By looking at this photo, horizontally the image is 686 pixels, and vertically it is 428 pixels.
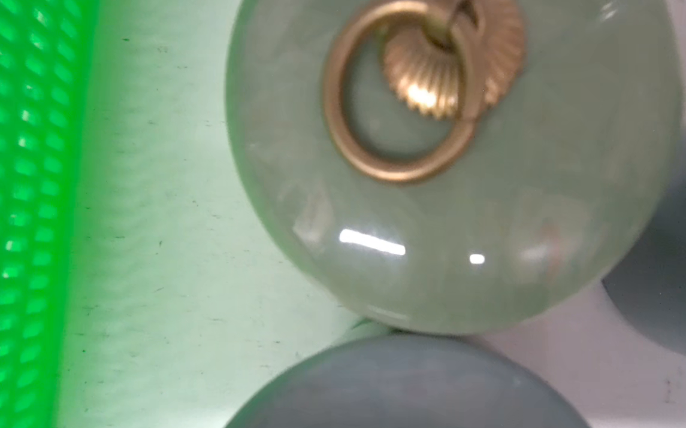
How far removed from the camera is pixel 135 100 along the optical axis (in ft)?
0.573

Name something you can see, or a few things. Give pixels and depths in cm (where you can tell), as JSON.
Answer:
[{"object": "blue-grey canister", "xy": [412, 419]}, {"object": "pale green canister", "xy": [456, 127], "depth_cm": 5.6}]

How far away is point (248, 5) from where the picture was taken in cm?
7.4

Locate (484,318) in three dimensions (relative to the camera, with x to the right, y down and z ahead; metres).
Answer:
(0.023, 0.016, 0.060)

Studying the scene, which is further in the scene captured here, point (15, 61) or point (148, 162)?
point (148, 162)

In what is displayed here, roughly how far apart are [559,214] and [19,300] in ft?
0.536

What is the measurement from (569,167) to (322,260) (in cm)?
4.0

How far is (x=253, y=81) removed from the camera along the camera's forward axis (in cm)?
6.9

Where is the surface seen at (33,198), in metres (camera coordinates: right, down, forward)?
(-0.098, -0.003, 0.151)

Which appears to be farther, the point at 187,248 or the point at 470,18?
the point at 187,248

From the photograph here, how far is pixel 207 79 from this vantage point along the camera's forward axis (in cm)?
17.1

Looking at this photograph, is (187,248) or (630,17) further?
(187,248)

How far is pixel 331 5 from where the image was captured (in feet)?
0.218

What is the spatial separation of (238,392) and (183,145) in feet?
0.292

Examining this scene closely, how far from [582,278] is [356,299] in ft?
0.119

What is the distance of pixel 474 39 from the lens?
0.179 feet

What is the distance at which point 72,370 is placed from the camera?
162 millimetres

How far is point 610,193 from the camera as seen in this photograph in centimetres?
5.8
